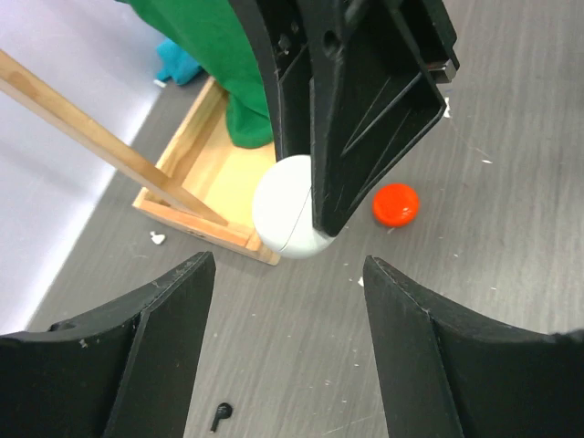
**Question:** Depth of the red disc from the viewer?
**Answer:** Estimated at 379 millimeters.

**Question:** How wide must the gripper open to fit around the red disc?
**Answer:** Probably around 46 millimeters.

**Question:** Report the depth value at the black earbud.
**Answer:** It's 367 millimeters away.

